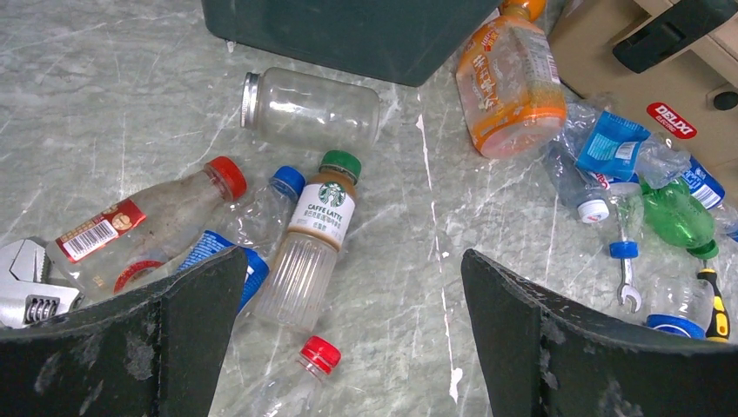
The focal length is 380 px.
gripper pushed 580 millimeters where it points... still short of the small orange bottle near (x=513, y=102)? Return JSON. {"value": false}
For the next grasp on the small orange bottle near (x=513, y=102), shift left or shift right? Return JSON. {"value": "right"}
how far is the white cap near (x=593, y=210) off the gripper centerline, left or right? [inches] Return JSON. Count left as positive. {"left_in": -11.0}
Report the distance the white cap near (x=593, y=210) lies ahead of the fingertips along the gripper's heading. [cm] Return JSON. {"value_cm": 21.1}
